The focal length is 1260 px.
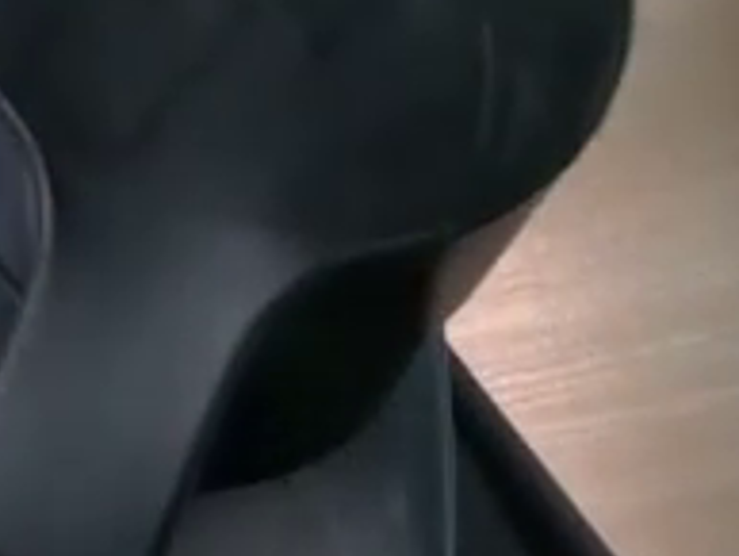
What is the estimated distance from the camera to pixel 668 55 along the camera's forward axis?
17.56 inches

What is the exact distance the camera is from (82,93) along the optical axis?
6.0 centimetres

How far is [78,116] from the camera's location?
59 mm

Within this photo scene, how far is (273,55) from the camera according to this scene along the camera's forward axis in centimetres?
6.2

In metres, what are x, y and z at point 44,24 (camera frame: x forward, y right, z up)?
(0.060, -0.016, 0.013)

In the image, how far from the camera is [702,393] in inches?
16.82

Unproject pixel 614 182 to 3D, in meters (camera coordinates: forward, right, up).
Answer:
(0.449, 0.077, 0.031)

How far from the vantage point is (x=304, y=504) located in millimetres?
80

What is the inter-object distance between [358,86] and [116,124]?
0.038 feet

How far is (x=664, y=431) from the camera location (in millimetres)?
430

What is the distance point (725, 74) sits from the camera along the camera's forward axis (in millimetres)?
439

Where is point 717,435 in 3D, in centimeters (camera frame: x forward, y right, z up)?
(42.4, 10.5, -5.0)

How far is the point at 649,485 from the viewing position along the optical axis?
43.0 cm
